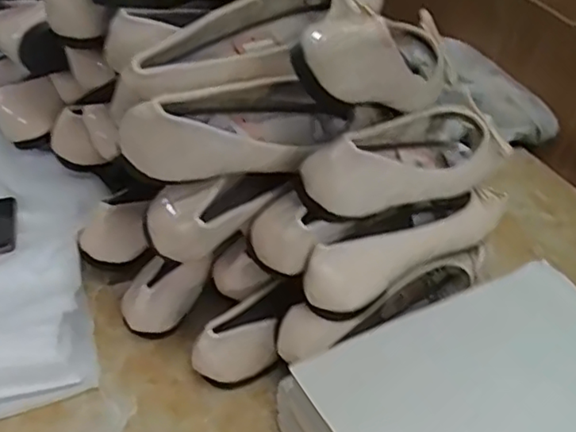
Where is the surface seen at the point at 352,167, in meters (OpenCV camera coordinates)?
(0.044, -0.033, 0.412)

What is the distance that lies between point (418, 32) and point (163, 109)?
0.268m

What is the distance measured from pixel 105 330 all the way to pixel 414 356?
0.884 feet

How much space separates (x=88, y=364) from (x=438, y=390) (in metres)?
0.281

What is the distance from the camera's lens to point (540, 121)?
85.6 cm

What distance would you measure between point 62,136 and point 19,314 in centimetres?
19.0

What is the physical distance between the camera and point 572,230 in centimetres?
72.3

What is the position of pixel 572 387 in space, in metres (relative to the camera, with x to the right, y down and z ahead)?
(0.220, 0.132, 0.469)

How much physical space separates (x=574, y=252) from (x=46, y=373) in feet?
1.878

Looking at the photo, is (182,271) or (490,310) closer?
(490,310)

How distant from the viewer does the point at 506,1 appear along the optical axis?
2.902 ft

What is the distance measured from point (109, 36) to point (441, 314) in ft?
1.117

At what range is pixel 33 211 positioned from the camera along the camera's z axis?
1.920 ft

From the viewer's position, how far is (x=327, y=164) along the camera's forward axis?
408 mm

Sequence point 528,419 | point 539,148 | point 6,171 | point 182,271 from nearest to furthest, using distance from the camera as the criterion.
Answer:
point 528,419 < point 182,271 < point 6,171 < point 539,148

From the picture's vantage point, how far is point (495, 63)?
0.917 meters

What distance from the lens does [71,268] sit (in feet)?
1.741

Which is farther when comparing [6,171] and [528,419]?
[6,171]

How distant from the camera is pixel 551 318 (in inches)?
18.77

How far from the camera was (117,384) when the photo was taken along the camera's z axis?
1.640 feet

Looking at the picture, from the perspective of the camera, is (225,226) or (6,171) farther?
(6,171)

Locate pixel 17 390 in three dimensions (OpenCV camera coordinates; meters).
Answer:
(-0.210, 0.135, 0.472)

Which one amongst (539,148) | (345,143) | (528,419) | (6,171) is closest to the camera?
(345,143)
